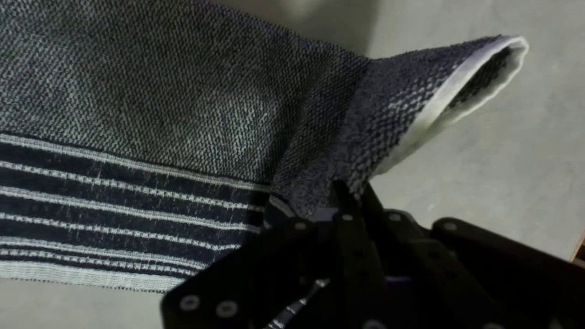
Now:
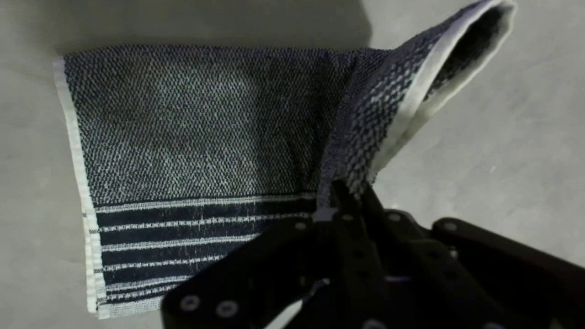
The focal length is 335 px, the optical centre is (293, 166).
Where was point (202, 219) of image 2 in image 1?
[98, 178]
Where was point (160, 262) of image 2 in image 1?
[31, 218]
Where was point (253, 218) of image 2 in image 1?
[161, 193]
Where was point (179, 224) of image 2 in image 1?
[68, 176]
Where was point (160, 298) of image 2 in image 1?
[15, 263]
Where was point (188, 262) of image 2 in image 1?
[67, 227]
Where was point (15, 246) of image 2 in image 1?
out of view
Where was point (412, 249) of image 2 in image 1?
on the gripper
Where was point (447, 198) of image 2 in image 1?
hidden
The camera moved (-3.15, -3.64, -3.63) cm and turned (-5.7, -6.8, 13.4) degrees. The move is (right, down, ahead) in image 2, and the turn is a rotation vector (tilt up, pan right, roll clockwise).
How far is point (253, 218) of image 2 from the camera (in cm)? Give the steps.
In image 1: (161, 193)
Lens distortion: small
With the camera's turn undone = (161, 193) rotated by (5.7, 6.8, -13.4) degrees = (211, 184)
Disparity in x = 211 − 253 = -42 px
Pixels from centre = 211 − 293 = -82 px
Depth = (focal length × move right − pixels from centre × move ahead) ÷ disparity = (335 × (-3.15) − (-82) × (-3.63)) ÷ (-42) = (-1055.25 − 297.66) ÷ (-42) = -1352.91 ÷ (-42) = 32.2 cm
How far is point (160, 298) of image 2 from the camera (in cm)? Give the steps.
In image 1: (15, 263)
Lens distortion: small
With the camera's turn undone = (15, 263) rotated by (5.7, 6.8, -13.4) degrees = (105, 272)
Disparity in x = 105 − 160 = -55 px
Pixels from centre = 105 − 293 = -188 px
Depth = (focal length × move right − pixels from centre × move ahead) ÷ disparity = (335 × (-3.15) − (-188) × (-3.63)) ÷ (-55) = (-1055.25 − 682.44) ÷ (-55) = -1737.69 ÷ (-55) = 31.6 cm
